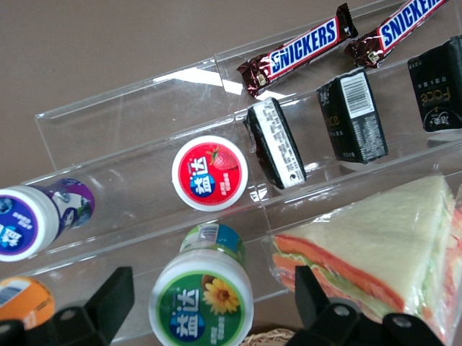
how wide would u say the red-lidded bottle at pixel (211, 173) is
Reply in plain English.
It's about 5.4 centimetres across.
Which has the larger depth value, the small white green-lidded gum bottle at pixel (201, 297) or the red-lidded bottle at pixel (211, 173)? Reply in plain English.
The red-lidded bottle is more distant.
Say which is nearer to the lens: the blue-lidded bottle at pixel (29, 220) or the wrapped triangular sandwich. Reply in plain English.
The wrapped triangular sandwich sits closer.
